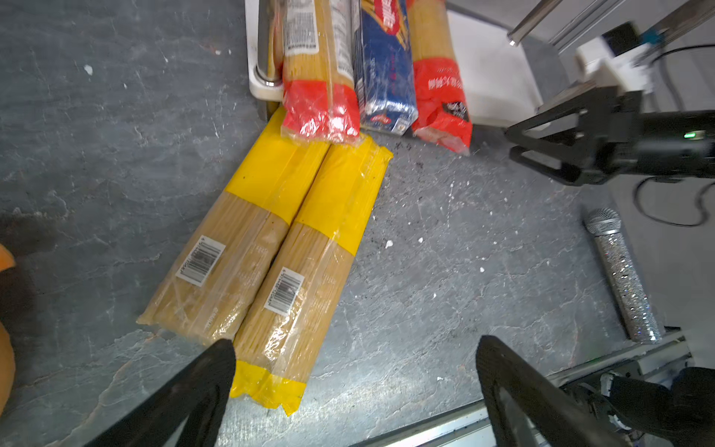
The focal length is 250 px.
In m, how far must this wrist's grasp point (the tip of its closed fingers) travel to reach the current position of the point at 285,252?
0.18

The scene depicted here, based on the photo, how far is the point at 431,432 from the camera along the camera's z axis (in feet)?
0.93

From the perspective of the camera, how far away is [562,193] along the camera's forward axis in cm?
51.4

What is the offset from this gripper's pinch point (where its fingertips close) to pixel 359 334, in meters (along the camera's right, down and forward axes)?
(0.005, 0.080, 0.192)

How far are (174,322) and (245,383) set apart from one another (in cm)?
8.0

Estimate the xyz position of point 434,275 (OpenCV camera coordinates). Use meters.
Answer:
(0.107, 0.081, 0.344)

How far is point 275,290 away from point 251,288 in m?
0.02

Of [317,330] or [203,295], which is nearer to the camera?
[203,295]

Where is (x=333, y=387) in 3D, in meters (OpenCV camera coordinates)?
(-0.025, 0.171, 0.262)

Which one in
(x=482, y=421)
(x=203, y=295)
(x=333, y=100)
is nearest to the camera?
(x=203, y=295)

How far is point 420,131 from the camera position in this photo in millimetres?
285

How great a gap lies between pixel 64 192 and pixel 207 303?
0.545ft

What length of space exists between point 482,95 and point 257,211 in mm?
373

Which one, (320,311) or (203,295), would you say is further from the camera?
(320,311)

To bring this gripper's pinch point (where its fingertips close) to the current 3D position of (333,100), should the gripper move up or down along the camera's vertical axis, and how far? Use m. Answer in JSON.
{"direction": "up", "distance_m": 0.153}

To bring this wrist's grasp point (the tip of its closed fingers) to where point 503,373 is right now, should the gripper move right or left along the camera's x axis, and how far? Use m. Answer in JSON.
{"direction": "right", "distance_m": 0.047}

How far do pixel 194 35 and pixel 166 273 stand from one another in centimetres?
27.6

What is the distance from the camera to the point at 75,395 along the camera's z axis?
0.20 m

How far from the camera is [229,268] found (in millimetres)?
228

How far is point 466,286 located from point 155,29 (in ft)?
1.66

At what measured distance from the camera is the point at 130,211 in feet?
0.79

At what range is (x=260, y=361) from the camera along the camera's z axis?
22.3cm

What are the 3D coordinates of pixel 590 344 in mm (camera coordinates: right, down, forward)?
(393, 208, 420)

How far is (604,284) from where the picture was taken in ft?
1.58

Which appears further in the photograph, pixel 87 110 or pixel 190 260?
pixel 87 110

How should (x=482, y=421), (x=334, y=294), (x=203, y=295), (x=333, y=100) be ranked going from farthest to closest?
(x=482, y=421), (x=334, y=294), (x=333, y=100), (x=203, y=295)

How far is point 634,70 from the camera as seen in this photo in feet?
0.83
